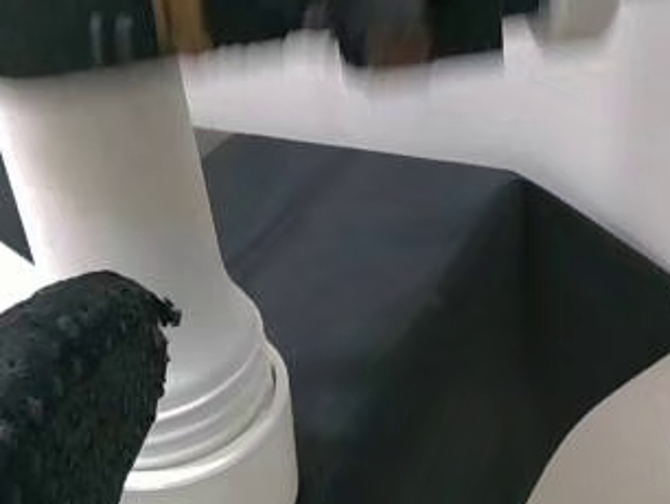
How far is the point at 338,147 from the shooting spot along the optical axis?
43.0 cm

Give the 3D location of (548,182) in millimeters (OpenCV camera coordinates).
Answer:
(93, -30, 388)

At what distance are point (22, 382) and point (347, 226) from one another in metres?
0.30

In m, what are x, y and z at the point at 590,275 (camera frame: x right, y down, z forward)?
(0.113, 0.010, 0.395)

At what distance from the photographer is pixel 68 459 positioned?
0.251ft

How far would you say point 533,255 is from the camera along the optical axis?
0.40m

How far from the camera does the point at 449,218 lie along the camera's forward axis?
1.211 feet

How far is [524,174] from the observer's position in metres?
0.39

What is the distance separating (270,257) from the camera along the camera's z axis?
36.2 cm

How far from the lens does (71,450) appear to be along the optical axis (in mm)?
77

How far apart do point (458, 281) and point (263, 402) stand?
13.5cm

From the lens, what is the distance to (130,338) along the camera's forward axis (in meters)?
0.09

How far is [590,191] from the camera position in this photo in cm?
37.8

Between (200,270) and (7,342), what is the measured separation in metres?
0.13

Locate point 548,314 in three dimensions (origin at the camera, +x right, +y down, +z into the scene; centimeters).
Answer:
(9.9, 2.8, 41.3)
